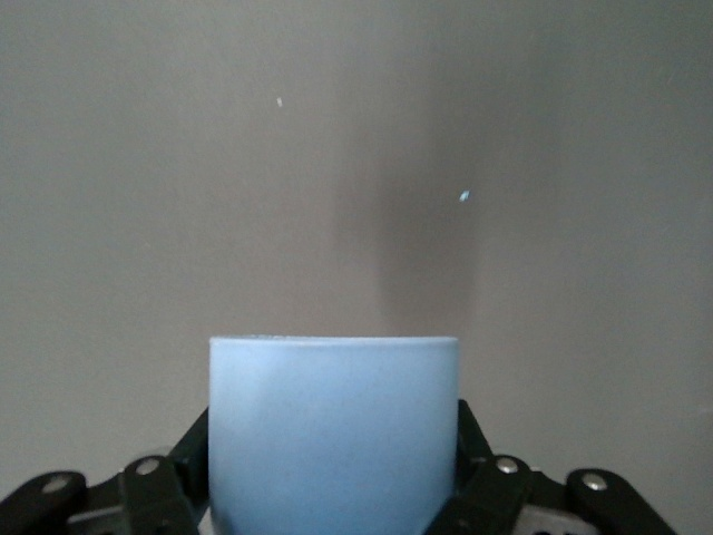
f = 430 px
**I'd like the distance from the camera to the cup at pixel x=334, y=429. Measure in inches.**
Around 4 inches.

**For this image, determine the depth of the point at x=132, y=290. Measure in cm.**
That's 31 centimetres.

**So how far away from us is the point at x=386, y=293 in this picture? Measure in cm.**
The point at x=386, y=293 sits about 33 centimetres away.

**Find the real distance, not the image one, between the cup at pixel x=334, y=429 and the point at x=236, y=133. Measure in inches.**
About 11 inches, straight-line.

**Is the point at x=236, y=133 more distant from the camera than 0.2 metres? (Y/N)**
Y.

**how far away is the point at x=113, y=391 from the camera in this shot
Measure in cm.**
Looks like 32 centimetres.

